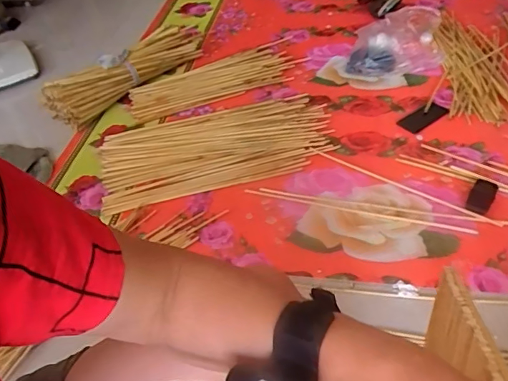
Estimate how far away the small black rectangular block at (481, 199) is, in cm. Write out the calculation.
Endpoints: (488, 181), (475, 212)
Physical size ≈ 8.4 cm
Size in the image = √((488 - 475)² + (212 - 181)²) = 34 px
Focal length ≈ 460 px
Distance = focal length × physical size / size in the image = 460 × 8.4 / 34 = 113.6 cm
